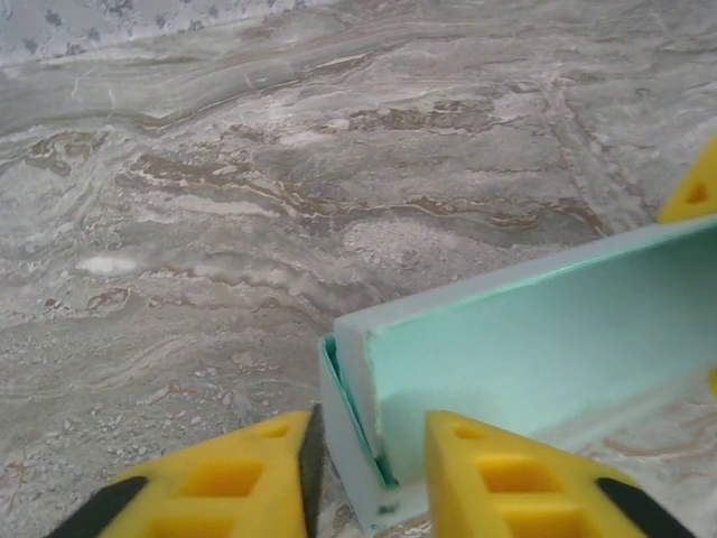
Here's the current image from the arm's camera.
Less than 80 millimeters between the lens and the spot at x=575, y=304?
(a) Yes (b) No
b

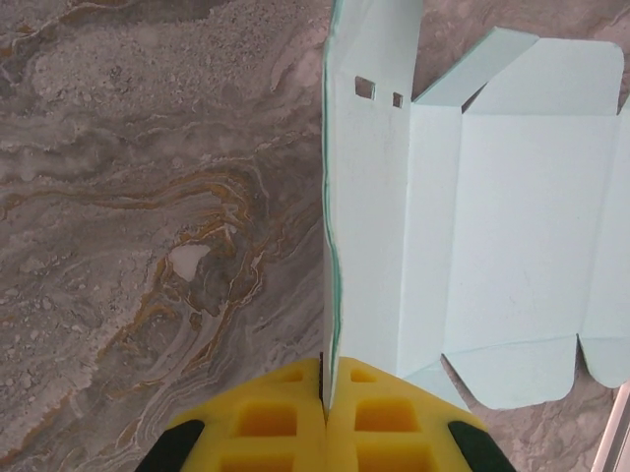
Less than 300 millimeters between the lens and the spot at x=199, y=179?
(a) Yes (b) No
a

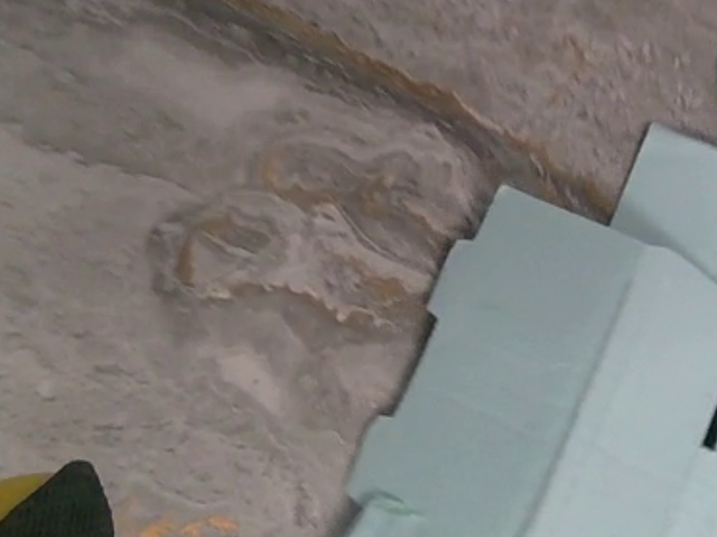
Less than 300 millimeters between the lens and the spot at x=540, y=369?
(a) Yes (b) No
a

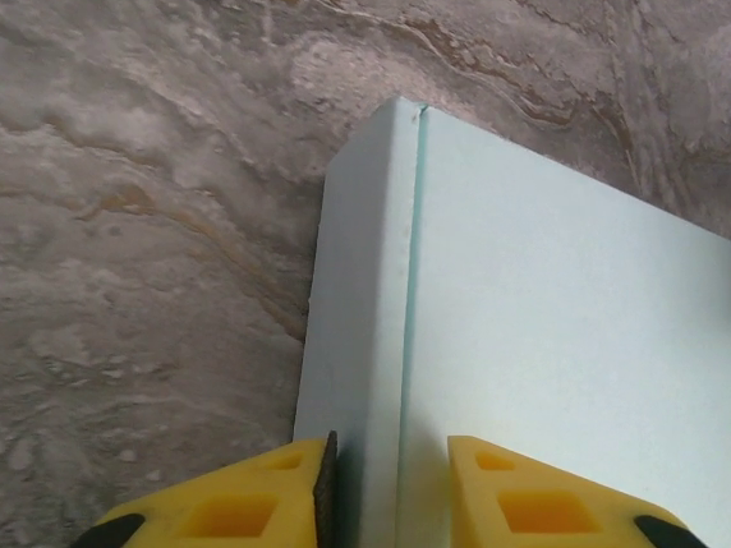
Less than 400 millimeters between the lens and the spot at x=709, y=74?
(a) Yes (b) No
a

